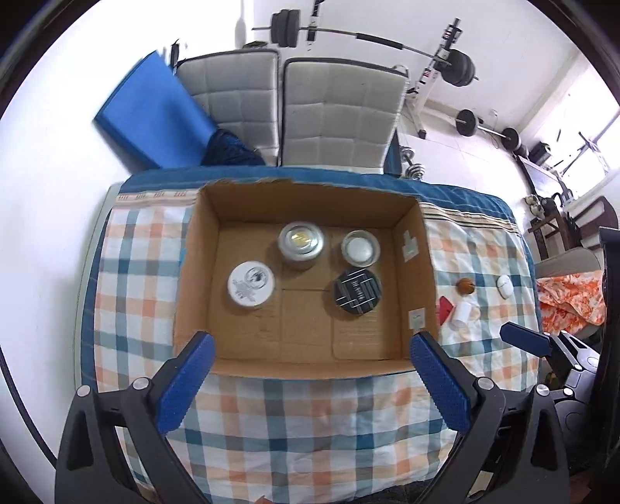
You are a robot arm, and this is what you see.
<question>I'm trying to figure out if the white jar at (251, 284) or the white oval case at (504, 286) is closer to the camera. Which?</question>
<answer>The white jar</answer>
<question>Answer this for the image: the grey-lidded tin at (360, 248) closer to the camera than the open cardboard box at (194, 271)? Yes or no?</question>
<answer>No</answer>
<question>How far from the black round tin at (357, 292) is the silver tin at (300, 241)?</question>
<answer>~11.6 cm</answer>
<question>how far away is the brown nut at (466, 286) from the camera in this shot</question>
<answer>~40.5 cm</answer>
